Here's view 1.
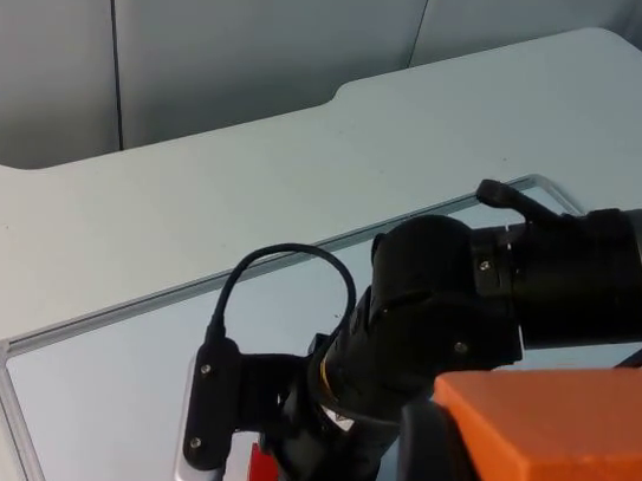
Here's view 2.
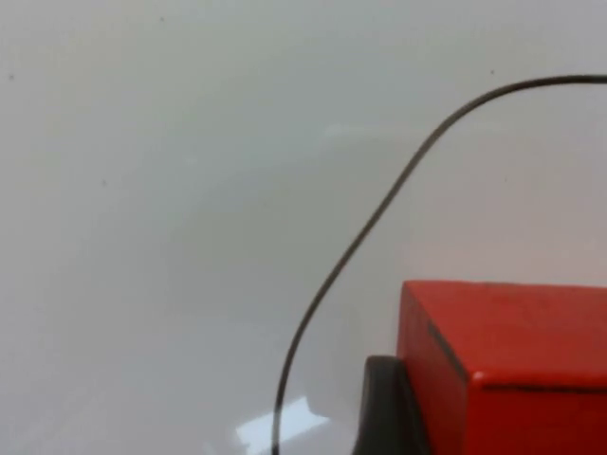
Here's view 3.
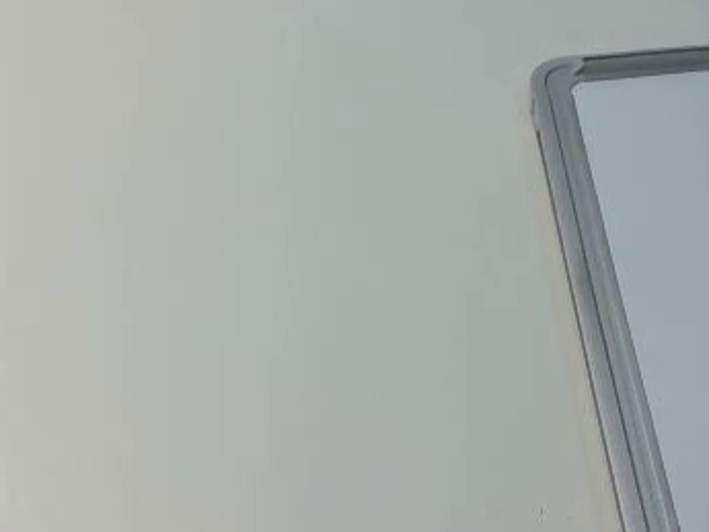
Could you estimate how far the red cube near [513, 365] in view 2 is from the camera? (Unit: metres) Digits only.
0.071
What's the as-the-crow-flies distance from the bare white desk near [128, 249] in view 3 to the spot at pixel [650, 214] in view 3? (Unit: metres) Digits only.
0.221
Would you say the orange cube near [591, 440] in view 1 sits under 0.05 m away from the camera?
No.
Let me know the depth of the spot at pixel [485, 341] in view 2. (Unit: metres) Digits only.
0.080
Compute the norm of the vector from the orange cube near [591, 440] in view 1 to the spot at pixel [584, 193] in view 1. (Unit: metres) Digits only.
0.773
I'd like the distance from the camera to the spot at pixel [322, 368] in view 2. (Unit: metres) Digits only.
0.128
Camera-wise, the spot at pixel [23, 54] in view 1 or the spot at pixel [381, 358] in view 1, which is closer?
spot at pixel [381, 358] in view 1
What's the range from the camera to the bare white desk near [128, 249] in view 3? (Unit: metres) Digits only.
0.543
